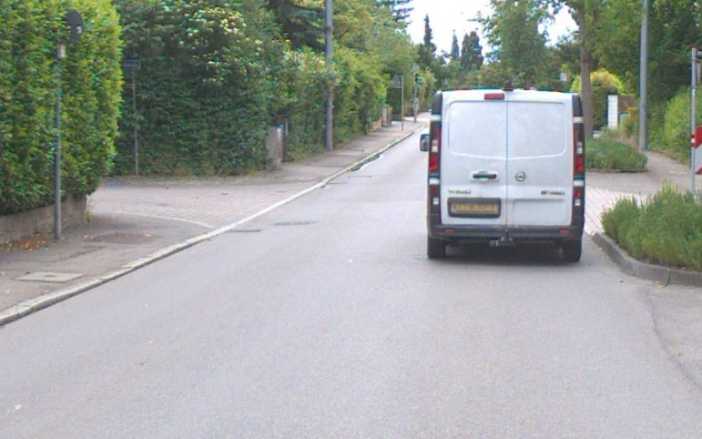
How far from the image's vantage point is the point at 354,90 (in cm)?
6165

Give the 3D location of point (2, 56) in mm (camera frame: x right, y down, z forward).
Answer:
(-3988, -1804, 17464)

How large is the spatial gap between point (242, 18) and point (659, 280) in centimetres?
2154

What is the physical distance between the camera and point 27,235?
1956cm

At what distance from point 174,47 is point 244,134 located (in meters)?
3.21

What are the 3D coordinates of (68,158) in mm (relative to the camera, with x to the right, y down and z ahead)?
(-3768, -792, 20402)

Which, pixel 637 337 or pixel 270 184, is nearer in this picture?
pixel 637 337

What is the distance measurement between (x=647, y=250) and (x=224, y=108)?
69.6 ft

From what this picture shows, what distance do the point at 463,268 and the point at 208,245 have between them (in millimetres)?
5266

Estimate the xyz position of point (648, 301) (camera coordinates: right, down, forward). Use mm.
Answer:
(2683, 711, 13127)

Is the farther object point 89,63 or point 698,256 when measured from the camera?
point 89,63

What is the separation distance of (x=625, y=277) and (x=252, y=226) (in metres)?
9.63

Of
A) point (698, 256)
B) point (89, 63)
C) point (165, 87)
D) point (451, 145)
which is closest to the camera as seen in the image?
point (698, 256)

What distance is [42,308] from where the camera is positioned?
13.3m

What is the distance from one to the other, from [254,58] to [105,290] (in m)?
21.8

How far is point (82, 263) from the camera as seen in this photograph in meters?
17.0

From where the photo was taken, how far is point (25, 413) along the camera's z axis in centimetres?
855

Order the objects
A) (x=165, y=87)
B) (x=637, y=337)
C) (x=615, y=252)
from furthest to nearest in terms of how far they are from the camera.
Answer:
(x=165, y=87) > (x=615, y=252) > (x=637, y=337)

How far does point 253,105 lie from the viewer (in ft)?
122

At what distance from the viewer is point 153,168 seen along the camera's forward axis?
34926mm

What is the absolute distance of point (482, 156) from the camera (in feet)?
53.4

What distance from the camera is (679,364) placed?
31.8 feet
